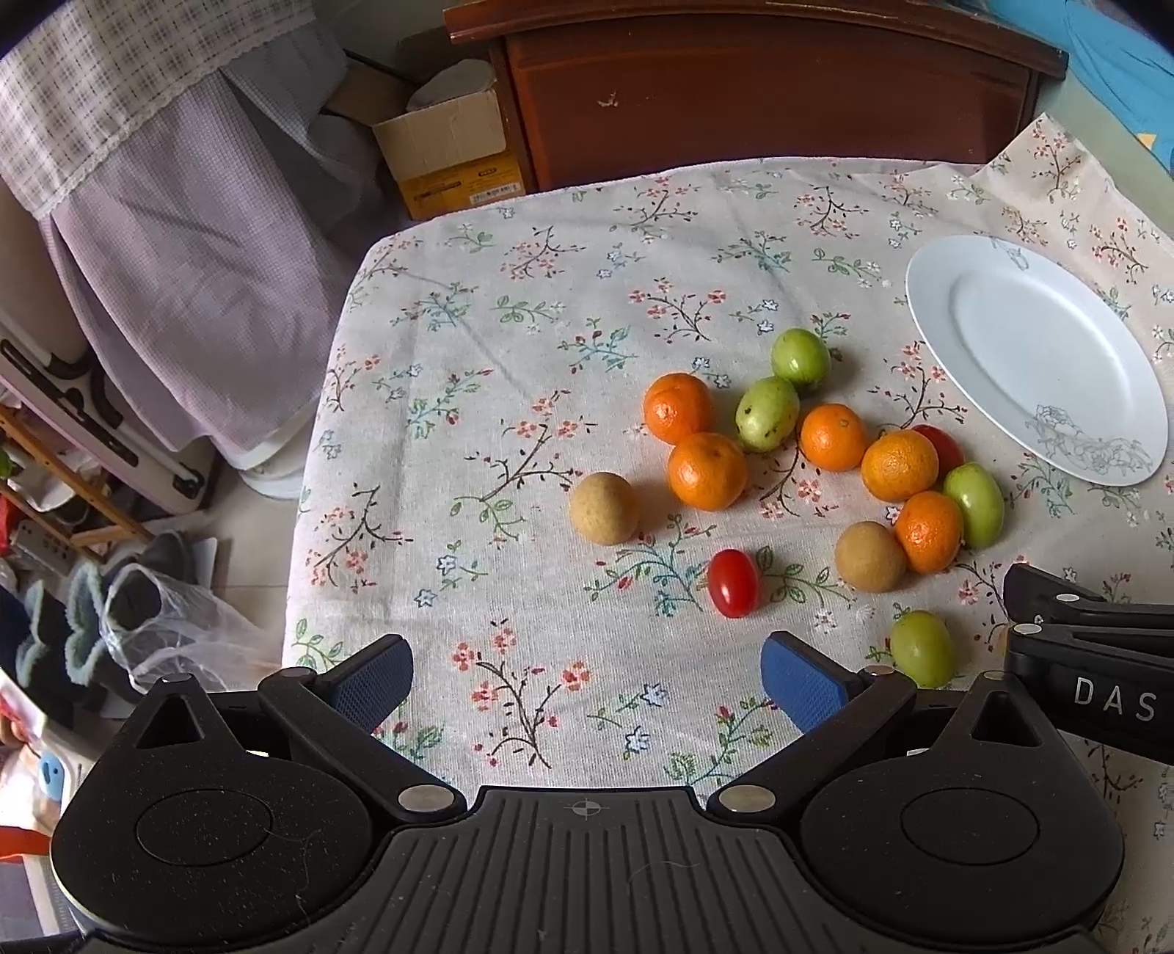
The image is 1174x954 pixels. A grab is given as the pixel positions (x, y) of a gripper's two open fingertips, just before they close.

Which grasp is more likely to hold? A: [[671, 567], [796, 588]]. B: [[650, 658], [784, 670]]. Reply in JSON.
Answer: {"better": "A", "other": "misses"}

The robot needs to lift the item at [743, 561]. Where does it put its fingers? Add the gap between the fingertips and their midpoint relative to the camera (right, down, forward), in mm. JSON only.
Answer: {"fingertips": [[681, 589], [786, 590]], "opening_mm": 41, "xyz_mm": [56, 32, 204]}

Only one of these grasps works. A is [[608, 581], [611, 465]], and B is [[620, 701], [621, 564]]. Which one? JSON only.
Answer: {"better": "A", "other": "misses"}

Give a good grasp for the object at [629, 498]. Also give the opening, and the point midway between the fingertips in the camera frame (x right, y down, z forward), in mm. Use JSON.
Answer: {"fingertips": [[578, 470], [639, 575]], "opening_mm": 56, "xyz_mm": [8, 6, 224]}

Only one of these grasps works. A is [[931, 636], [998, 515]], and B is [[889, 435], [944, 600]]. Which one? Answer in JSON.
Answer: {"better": "B", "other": "off_balance"}

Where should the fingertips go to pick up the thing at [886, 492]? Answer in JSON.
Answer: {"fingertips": [[798, 509], [887, 418]]}

